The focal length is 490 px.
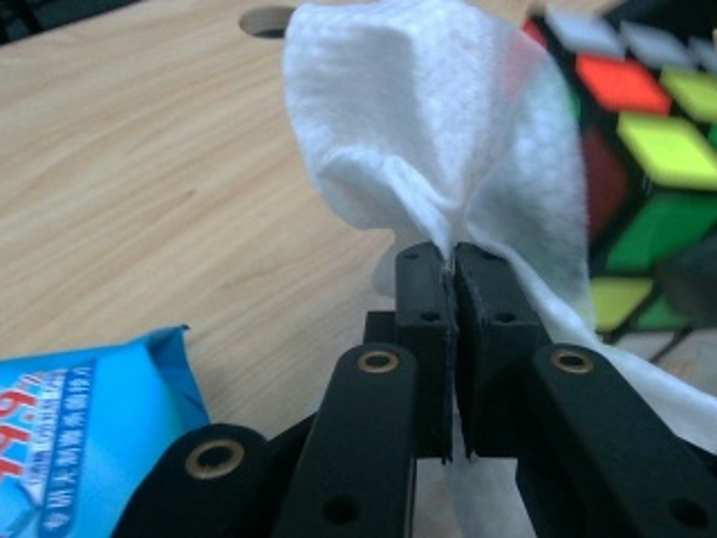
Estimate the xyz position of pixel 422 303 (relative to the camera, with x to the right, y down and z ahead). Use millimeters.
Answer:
(11, 6, 82)

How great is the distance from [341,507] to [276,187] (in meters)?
0.210

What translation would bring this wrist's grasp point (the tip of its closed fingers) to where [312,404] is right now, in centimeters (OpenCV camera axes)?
(-3.6, 4.1, 6.4)

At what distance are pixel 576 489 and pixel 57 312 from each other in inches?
8.15

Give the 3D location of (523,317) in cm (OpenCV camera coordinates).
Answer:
(2.6, 0.7, 7.3)

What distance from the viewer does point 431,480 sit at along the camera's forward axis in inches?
6.28

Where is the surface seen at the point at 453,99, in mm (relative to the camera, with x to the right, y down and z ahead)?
(18, -33, 93)

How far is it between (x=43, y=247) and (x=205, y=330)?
8.7 cm

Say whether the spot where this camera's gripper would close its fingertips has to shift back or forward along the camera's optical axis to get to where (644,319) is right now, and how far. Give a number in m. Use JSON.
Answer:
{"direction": "back", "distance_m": 0.024}

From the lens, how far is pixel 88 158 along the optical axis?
0.851 feet

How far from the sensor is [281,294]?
0.206 meters

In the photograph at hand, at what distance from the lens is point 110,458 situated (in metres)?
0.105

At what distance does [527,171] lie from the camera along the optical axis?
8.0 cm

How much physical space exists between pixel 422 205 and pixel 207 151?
19.5cm

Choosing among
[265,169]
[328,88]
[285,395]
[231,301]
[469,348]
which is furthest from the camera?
[265,169]

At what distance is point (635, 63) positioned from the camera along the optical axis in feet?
0.288

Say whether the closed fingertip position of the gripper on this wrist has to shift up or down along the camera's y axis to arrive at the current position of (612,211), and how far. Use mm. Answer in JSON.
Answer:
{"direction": "up", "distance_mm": 17}

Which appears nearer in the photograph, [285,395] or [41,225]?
[285,395]

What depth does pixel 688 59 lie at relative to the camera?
0.309ft

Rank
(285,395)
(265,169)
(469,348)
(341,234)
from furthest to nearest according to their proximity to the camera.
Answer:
(265,169) > (341,234) > (285,395) > (469,348)

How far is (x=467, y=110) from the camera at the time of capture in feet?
0.302

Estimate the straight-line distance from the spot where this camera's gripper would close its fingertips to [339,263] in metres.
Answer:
0.108

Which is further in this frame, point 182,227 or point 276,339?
point 182,227

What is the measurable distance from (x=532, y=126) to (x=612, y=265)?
0.028 metres

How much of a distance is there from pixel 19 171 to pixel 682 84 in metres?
0.283

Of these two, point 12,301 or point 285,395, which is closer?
point 285,395

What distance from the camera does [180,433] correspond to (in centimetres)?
11.8
